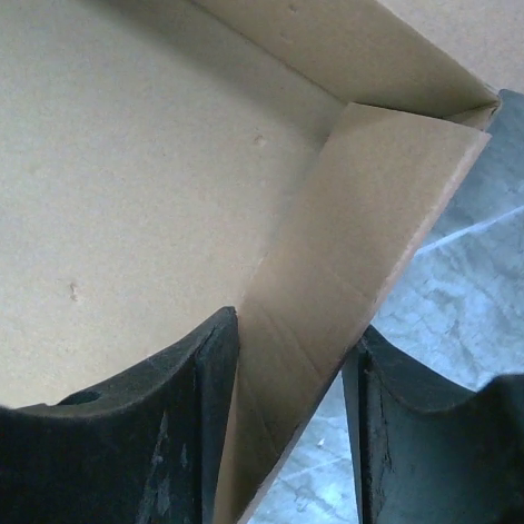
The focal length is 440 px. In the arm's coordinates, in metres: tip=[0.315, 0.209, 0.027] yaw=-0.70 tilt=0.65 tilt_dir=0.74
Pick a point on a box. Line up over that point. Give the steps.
Box: pixel (156, 167)
Going straight down, the gripper lands at: (297, 313)
Error right in the image ≈ -0.047 m
Error up in the image ≈ 0.048 m
Image right, in the arm's axes = (cos(yaw), sin(yaw)) = (cos(-0.70), sin(-0.70)) = (0.765, -0.644)
Image up, in the arm's axes = (-sin(yaw), cos(yaw)) = (0.644, 0.765)
Move = error right × image right + error up × image up = -0.047 × (0.765, -0.644) + 0.048 × (0.644, 0.765) = (-0.005, 0.067) m
Target = tip + move = (0.315, 0.209) + (-0.005, 0.067) = (0.310, 0.276) m
Length of the move = √((-0.005)² + 0.067²) = 0.067 m
Lined up before the move (within 0.02 m)? 0.067 ≥ 0.02, so no
